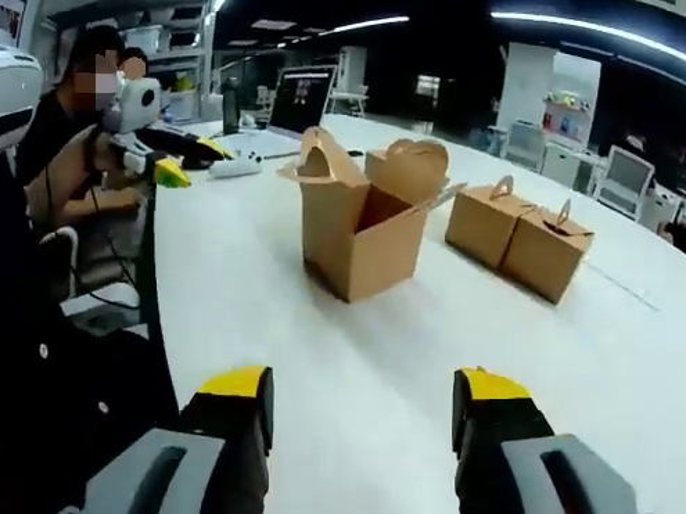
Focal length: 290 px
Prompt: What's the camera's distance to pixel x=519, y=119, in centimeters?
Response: 394.3 cm

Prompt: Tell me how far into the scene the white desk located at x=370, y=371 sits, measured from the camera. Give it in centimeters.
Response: 22.7 cm

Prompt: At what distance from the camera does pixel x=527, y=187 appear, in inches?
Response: 27.9 in

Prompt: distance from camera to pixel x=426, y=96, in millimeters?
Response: 4593 mm

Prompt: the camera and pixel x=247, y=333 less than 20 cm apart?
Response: nope

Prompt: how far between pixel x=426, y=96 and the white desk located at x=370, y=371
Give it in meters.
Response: 5.502 m

